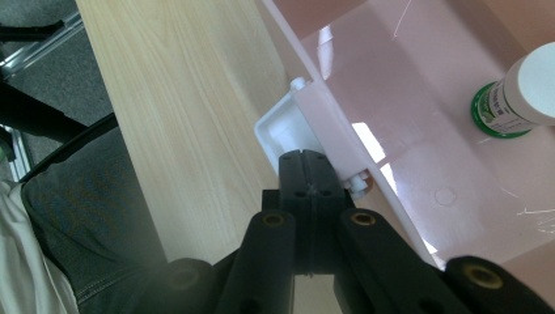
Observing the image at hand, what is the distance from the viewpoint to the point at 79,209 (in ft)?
1.078

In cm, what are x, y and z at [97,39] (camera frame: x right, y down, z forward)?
(-17.6, -11.5, 27.7)

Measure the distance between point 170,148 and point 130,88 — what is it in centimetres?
7.4

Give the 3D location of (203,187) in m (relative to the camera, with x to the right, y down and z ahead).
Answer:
(-0.060, 0.025, 0.231)

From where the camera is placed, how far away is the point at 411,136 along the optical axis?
7.89 inches

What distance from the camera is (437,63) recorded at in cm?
20.3

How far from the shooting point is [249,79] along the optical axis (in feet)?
0.774

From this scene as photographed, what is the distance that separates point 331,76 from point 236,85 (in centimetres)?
7.9

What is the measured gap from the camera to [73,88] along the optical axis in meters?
1.098

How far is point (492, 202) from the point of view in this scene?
0.605ft

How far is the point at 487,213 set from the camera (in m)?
0.184

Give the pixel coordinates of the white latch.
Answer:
(279, 135)

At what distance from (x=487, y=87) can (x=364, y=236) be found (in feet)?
0.593

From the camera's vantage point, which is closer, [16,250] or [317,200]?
[317,200]

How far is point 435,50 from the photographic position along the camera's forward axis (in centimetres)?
20.4

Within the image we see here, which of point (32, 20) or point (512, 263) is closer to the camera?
point (512, 263)

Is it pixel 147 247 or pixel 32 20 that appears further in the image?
pixel 32 20

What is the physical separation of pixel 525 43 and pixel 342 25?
0.124 meters
